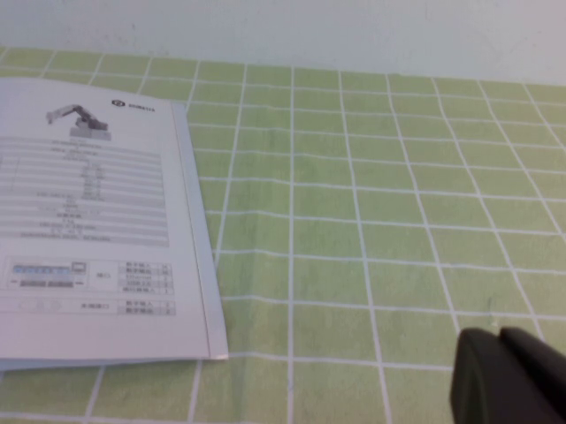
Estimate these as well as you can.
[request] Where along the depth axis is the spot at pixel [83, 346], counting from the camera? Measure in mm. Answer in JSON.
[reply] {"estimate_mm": 267}
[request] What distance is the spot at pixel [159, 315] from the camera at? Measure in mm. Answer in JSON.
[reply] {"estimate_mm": 295}
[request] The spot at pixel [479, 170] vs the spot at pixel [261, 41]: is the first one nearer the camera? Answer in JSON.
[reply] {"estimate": true}
